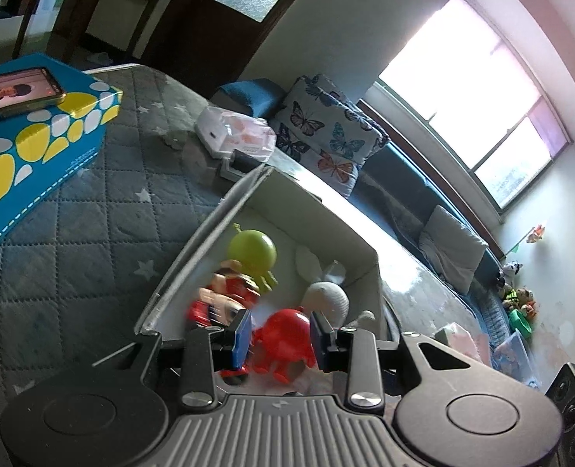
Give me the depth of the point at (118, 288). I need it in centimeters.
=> 21 centimeters
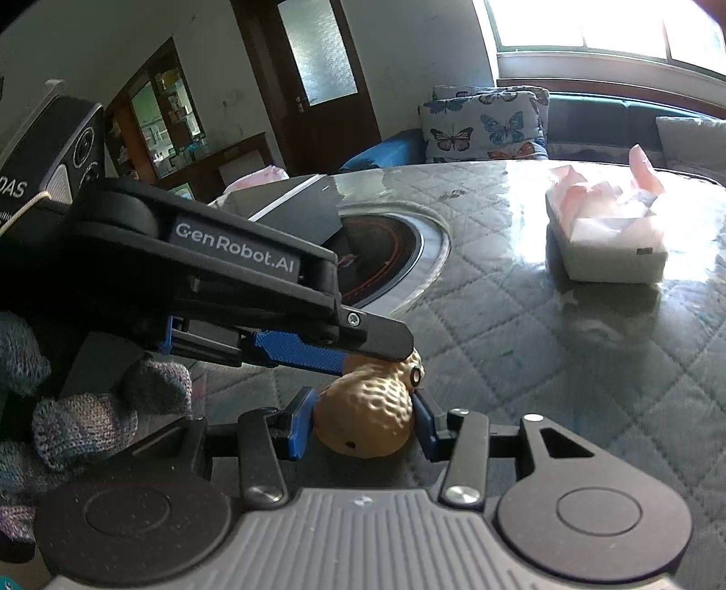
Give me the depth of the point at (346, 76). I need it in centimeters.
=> 204 centimeters
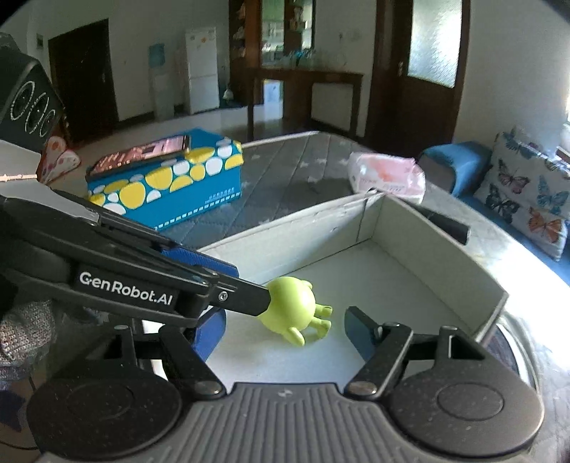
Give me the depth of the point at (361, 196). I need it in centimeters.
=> 28 centimeters
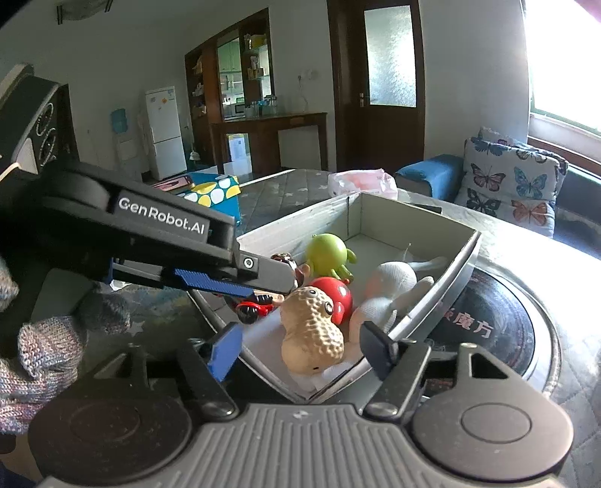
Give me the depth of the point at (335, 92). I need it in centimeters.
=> 214 centimeters
